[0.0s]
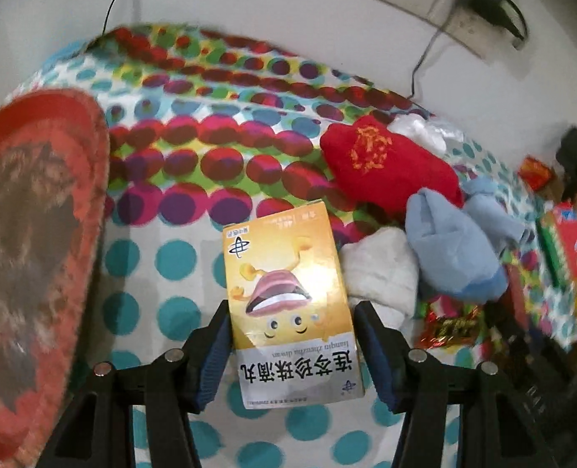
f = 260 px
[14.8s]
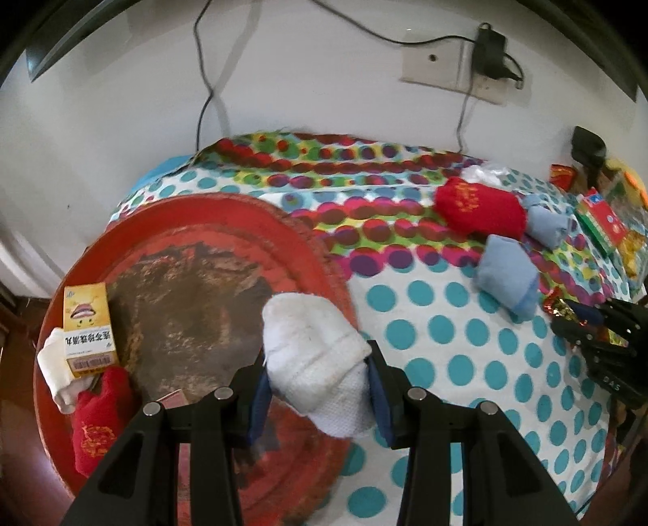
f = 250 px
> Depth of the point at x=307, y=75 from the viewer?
~0.241 m
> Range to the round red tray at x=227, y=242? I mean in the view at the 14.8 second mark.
~0.231 m
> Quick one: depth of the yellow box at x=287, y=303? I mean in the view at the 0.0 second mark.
~0.104 m
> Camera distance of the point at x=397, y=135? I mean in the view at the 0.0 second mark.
~0.155 m
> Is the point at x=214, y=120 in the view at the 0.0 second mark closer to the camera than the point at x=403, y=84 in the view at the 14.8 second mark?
yes
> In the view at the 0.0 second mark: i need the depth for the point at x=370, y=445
~0.108 m
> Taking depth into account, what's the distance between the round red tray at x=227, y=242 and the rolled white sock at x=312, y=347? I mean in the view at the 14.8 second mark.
~0.175 m
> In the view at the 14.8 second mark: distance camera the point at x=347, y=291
~0.154 m
